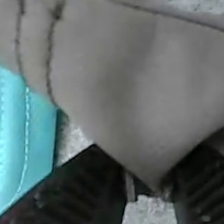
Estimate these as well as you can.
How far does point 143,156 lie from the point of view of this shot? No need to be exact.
5 inches
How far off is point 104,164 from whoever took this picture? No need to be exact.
5 inches
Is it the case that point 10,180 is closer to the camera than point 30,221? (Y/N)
N
